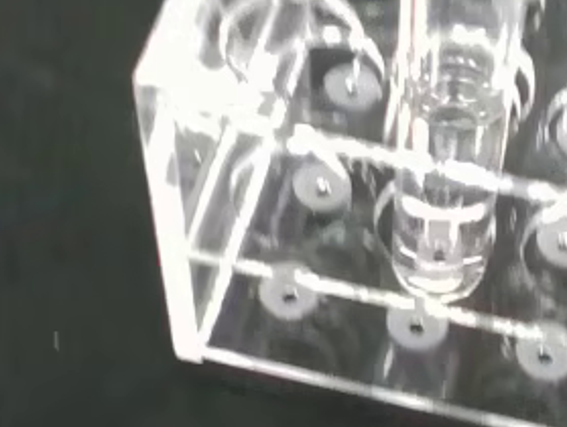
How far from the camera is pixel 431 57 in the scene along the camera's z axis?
0.579 feet

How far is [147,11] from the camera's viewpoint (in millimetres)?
272

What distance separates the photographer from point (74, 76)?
0.261m

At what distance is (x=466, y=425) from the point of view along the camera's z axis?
0.218 m

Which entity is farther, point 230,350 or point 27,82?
point 27,82

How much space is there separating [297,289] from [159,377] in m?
0.030

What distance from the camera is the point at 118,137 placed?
25.3 cm

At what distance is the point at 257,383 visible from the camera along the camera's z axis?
8.76 inches

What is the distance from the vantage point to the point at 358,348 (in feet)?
0.735

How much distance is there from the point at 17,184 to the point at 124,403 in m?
0.053

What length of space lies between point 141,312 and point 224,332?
1.7 centimetres

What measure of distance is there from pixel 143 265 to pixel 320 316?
0.036 m

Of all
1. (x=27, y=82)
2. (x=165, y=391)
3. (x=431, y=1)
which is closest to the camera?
(x=431, y=1)

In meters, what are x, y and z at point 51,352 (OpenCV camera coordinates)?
(-0.042, 0.025, 0.226)

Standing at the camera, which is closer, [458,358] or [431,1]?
[431,1]

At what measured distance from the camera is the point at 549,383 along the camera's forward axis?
220mm

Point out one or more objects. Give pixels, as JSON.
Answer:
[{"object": "clear plastic rack", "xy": [192, 228]}, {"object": "clear test tube", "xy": [454, 145]}]

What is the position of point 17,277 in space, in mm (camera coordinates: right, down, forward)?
(-49, 12, 235)
